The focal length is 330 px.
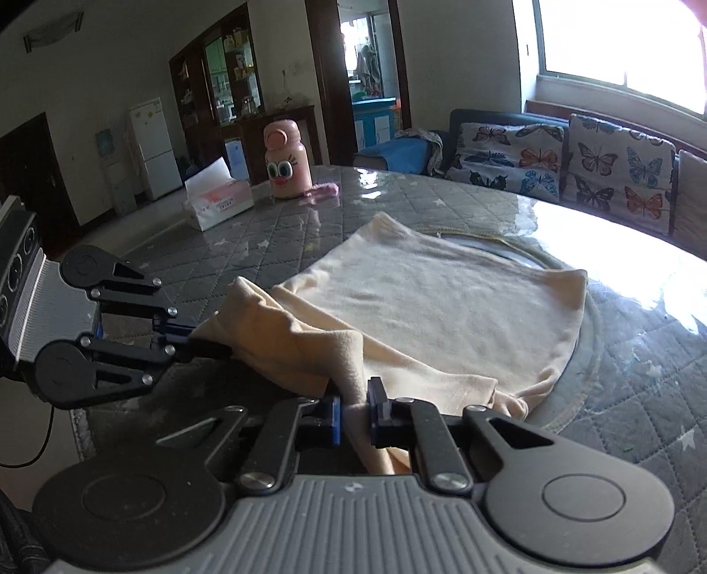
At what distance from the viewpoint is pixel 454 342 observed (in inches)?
10.34

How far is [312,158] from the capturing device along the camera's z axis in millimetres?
2828

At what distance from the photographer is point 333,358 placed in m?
0.14

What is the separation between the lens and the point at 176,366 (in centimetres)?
27.7

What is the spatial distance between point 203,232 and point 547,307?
21.61 inches

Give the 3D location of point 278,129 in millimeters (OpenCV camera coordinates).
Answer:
(-140, -327, 533)

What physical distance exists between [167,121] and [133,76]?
1.01 m

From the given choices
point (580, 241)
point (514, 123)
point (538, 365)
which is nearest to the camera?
point (538, 365)

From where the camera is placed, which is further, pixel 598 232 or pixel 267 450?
pixel 598 232

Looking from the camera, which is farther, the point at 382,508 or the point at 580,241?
the point at 580,241

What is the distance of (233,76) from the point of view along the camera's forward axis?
2956mm

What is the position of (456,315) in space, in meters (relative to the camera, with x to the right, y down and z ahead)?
(0.094, 0.008, 0.290)

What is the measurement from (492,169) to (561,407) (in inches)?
61.19

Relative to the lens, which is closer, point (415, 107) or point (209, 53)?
point (415, 107)

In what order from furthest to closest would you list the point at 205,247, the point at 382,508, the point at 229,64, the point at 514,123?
1. the point at 229,64
2. the point at 514,123
3. the point at 205,247
4. the point at 382,508

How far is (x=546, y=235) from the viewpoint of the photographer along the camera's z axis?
1.297 feet

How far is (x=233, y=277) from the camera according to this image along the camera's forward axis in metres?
0.39

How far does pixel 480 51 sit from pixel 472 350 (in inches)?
80.84

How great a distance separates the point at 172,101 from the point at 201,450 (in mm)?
5469

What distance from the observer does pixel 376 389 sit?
4.57 inches

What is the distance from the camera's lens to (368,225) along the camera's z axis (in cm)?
42.1

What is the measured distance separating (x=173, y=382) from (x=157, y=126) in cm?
479.1

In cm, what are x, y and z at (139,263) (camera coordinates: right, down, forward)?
(-38.1, -7.6, 49.1)
